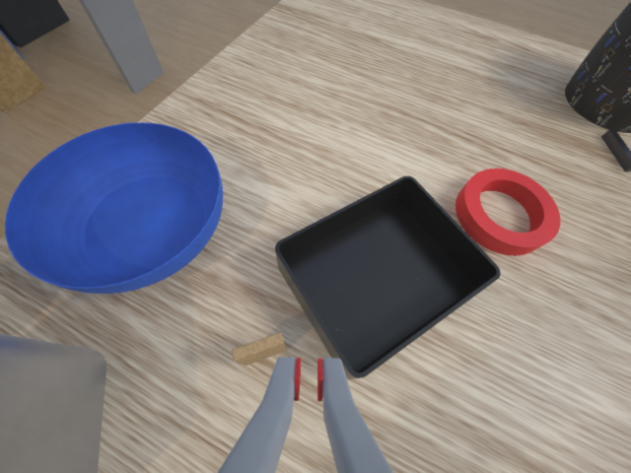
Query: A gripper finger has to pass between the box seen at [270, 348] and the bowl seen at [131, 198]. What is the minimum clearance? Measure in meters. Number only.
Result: 0.094
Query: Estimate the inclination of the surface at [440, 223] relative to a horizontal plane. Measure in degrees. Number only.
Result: 90
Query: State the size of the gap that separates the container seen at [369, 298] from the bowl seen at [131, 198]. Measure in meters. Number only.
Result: 0.065
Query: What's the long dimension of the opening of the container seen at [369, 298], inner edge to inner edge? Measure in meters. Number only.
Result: 0.172
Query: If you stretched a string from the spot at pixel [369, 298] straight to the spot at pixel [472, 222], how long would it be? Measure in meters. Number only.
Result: 0.155
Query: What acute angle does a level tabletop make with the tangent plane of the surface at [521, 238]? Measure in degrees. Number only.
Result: 0
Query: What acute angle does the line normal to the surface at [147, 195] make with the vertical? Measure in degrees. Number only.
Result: 0
